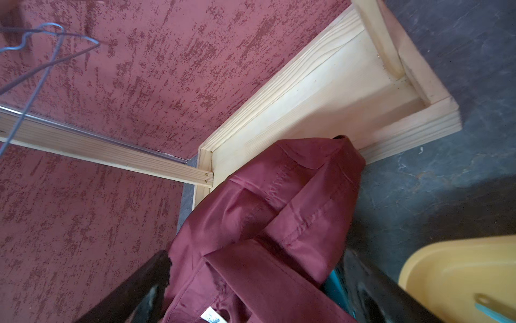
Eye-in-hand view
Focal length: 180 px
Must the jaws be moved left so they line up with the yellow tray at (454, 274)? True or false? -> False
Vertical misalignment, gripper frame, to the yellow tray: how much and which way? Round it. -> Down: 9 centimeters
